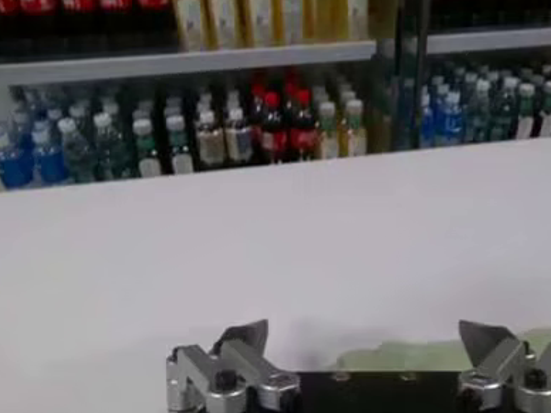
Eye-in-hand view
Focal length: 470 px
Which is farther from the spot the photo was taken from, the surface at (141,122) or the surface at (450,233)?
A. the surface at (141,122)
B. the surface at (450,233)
A
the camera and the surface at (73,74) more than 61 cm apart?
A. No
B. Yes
B
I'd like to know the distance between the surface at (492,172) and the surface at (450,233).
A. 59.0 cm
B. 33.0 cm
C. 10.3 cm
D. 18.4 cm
C
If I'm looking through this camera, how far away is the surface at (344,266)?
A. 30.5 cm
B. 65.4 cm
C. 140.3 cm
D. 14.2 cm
A
